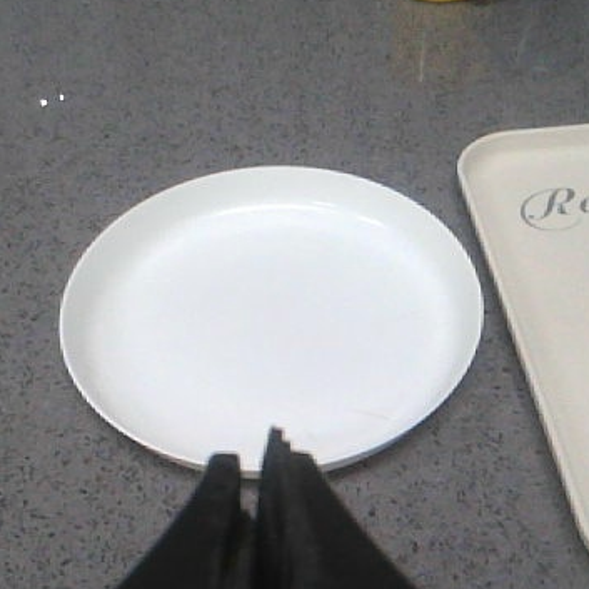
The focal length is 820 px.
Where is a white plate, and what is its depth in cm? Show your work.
Pixel: (302, 302)
Opposite edges: (60, 338), (481, 302)
Span in the image = sqrt((481 - 60)**2 + (338 - 302)**2) = 423 px
Actual span ~ 18.1 cm
Depth = focal length * actual span / span in the image = 820 * 18.1 / 423 = 35.1 cm
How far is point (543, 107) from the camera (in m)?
0.48
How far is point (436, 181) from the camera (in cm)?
43.9
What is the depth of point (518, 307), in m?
0.37
